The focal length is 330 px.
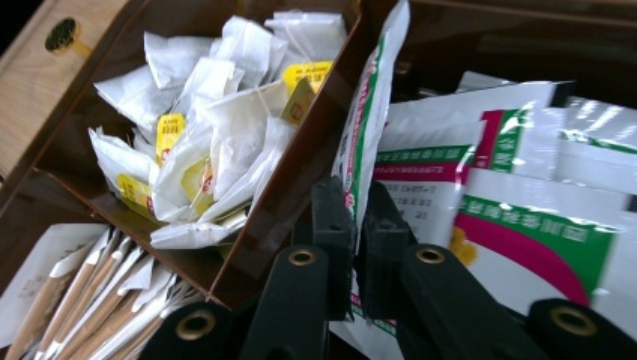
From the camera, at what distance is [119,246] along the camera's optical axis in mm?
154

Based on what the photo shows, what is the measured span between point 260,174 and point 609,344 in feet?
0.333

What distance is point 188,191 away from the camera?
13.6cm

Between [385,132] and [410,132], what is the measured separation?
0.047ft

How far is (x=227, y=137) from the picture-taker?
135mm

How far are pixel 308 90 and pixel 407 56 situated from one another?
48 millimetres

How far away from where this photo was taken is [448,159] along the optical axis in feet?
0.351

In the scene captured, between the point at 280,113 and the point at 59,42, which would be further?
the point at 59,42

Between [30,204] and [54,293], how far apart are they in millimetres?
45

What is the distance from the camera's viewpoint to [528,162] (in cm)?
9.7

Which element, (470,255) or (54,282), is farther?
(54,282)

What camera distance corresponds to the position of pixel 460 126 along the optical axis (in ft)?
0.373

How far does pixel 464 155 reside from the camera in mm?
104

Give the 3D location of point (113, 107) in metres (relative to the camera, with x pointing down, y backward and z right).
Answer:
(-0.039, -0.175, -0.110)

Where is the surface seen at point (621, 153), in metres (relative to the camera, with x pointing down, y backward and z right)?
(-0.007, -0.092, 0.086)

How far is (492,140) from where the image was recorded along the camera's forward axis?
0.106m

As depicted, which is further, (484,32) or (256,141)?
(256,141)
